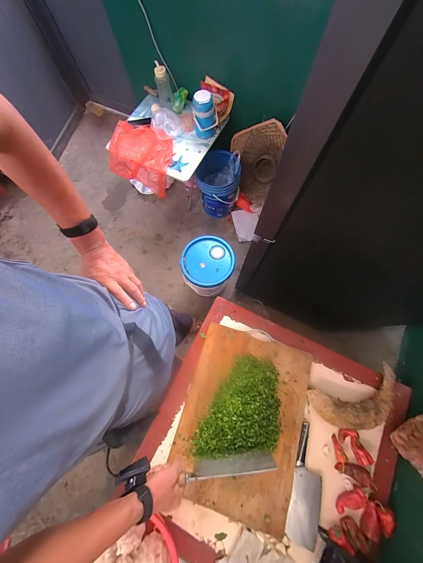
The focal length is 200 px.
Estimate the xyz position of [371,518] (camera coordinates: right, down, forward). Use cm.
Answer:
(44.0, 65.3, 54.7)

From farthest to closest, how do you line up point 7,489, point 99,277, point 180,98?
point 180,98
point 99,277
point 7,489

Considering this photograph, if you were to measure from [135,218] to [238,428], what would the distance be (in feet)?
5.619

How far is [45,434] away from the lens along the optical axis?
21.4 cm

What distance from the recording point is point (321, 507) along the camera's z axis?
0.576 meters

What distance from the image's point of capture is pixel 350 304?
0.863 m

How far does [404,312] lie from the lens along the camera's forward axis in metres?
0.732

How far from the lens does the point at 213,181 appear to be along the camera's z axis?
1.656 meters

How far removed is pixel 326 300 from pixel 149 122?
5.143 feet

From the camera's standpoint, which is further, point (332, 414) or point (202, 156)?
point (202, 156)

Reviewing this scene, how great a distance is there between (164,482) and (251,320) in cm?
49.2

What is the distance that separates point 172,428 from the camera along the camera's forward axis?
649 millimetres

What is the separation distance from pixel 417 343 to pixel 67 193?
111.8 centimetres

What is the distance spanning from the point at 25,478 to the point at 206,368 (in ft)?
1.709

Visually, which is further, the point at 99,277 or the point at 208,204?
the point at 208,204

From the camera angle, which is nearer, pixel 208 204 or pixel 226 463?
pixel 226 463

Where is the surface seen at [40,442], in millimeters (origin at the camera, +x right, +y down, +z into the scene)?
(-179, 169, 209)

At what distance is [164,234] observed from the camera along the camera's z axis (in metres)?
1.685

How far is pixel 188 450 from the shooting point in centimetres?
61.4

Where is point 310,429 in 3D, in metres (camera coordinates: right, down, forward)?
(0.313, 0.469, 0.631)

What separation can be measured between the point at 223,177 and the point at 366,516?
1880 millimetres

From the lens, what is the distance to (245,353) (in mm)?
678

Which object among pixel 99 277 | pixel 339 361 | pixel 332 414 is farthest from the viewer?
pixel 339 361
